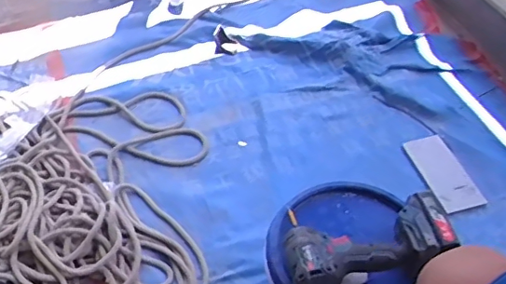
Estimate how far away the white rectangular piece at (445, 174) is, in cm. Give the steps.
Edges: (418, 138), (468, 209)
Real span ~ 18.6 cm
Span in pixels = sqrt((468 - 418)**2 + (209 - 138)**2) = 87 px
Focal length ~ 530 px
Depth = focal length * real span / span in pixels = 530 * 18.6 / 87 = 113.3 cm
